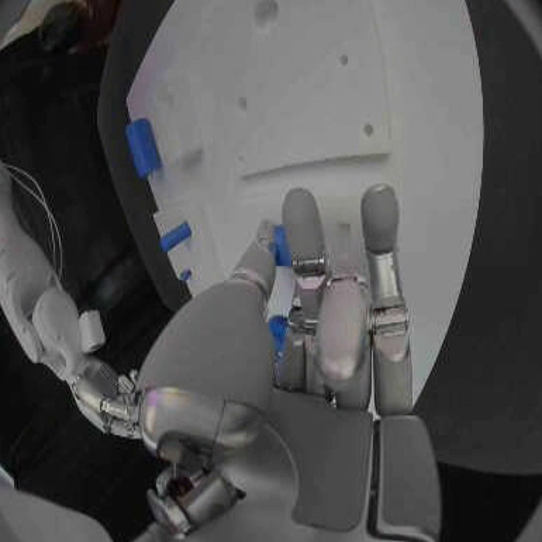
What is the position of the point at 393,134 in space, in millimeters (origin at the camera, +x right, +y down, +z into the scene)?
(62, -56, 78)

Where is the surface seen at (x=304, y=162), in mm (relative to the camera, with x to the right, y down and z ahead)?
(21, -55, 115)

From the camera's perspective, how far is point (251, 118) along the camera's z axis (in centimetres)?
11.7

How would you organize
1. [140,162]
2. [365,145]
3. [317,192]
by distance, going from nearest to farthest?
[365,145] → [317,192] → [140,162]

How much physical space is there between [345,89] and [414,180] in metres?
0.051

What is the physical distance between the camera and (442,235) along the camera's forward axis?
3.16 inches

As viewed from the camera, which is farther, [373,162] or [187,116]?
[187,116]

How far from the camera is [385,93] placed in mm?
68

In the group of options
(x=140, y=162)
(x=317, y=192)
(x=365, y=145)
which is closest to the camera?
(x=365, y=145)

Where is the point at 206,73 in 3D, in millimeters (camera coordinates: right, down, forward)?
(-52, -128, 121)

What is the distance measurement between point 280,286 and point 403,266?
0.358 feet

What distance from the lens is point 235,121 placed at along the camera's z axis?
0.126 m

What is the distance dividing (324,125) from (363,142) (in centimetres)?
2.3

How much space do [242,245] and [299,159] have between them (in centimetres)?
9.5

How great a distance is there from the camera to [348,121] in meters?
0.085

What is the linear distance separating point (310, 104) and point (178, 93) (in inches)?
4.78

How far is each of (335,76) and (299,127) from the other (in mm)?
32

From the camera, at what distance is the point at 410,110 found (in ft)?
0.220

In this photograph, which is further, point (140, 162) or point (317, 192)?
point (140, 162)

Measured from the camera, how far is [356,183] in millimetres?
101

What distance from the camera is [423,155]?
7.2 centimetres

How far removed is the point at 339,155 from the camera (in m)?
0.095
